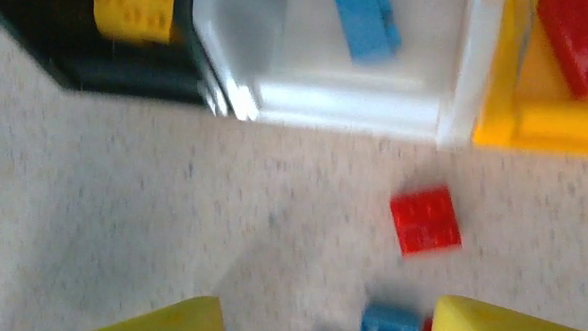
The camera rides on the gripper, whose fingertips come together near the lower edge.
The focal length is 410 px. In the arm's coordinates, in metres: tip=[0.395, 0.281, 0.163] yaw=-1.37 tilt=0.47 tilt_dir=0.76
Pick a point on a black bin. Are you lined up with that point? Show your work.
Black bin: at (45, 21)
Spot straight below the gripper: (390, 212)
Gap right in the image ≈ -0.188 m
Gap up in the image ≈ 0.107 m
Image right, in the arm's axes = (cos(yaw), sin(yaw)) = (cos(-1.37), sin(-1.37)) = (0.199, -0.980)
Image up, in the arm's axes = (-sin(yaw), cos(yaw)) = (0.980, 0.199)
Move = gap right × image right + gap up × image up = -0.188 × (0.199, -0.980) + 0.107 × (0.980, 0.199) = (0.067, 0.206) m
Target = tip + move = (0.395, 0.281) + (0.067, 0.206) = (0.462, 0.487) m
Distance to move = √(0.067² + 0.206²) = 0.217 m
Lined up (within 0.02 m)? 0.217 ≥ 0.02, so no
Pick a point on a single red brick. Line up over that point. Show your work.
Single red brick: at (426, 220)
Spot straight below the gripper: (390, 212)
Gap right in the image ≈ 0.019 m
Gap up in the image ≈ -0.004 m
Image right, in the arm's axes = (cos(yaw), sin(yaw)) = (cos(-1.37), sin(-1.37)) = (0.199, -0.980)
Image up, in the arm's axes = (-sin(yaw), cos(yaw)) = (0.980, 0.199)
Move = gap right × image right + gap up × image up = 0.019 × (0.199, -0.980) + (-0.004) × (0.980, 0.199) = (0.000, -0.019) m
Target = tip + move = (0.395, 0.281) + (0.000, -0.019) = (0.395, 0.262) m
Distance to move = √(0.000² + (-0.019)²) = 0.019 m
Already lined up (within 0.02 m)? 0.019 < 0.02, so yes
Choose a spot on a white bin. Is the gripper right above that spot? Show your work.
White bin: at (247, 33)
Spot straight below the gripper: (390, 212)
Gap right in the image ≈ -0.064 m
Gap up in the image ≈ 0.091 m
Image right, in the arm's axes = (cos(yaw), sin(yaw)) = (cos(-1.37), sin(-1.37)) = (0.199, -0.980)
Image up, in the arm's axes = (-sin(yaw), cos(yaw)) = (0.980, 0.199)
Move = gap right × image right + gap up × image up = -0.064 × (0.199, -0.980) + 0.091 × (0.980, 0.199) = (0.076, 0.081) m
Target = tip + move = (0.395, 0.281) + (0.076, 0.081) = (0.471, 0.362) m
Distance to move = √(0.076² + 0.081²) = 0.111 m
Lined up (within 0.02 m)? 0.111 ≥ 0.02, so no
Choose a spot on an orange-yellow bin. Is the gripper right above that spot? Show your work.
Orange-yellow bin: at (508, 116)
Spot straight below the gripper: (390, 212)
Gap right in the image ≈ 0.053 m
Gap up in the image ≈ 0.047 m
Image right, in the arm's axes = (cos(yaw), sin(yaw)) = (cos(-1.37), sin(-1.37)) = (0.199, -0.980)
Image up, in the arm's axes = (-sin(yaw), cos(yaw)) = (0.980, 0.199)
Move = gap right × image right + gap up × image up = 0.053 × (0.199, -0.980) + 0.047 × (0.980, 0.199) = (0.057, -0.043) m
Target = tip + move = (0.395, 0.281) + (0.057, -0.043) = (0.452, 0.238) m
Distance to move = √(0.057² + (-0.043)²) = 0.071 m
Lined up (within 0.02 m)? 0.071 ≥ 0.02, so no
